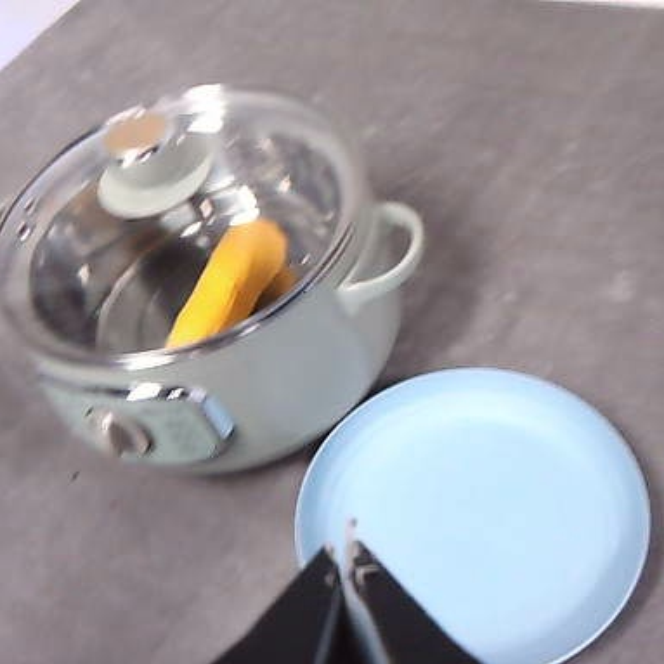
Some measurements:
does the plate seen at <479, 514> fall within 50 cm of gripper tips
Yes.
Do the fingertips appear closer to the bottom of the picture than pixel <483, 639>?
No.
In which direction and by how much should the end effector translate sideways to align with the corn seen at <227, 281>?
7.2 cm left.
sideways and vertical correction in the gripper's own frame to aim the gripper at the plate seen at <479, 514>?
8.0 cm right; 15.0 cm down.
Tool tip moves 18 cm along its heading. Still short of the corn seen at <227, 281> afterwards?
Yes.
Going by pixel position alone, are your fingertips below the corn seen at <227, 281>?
Yes.
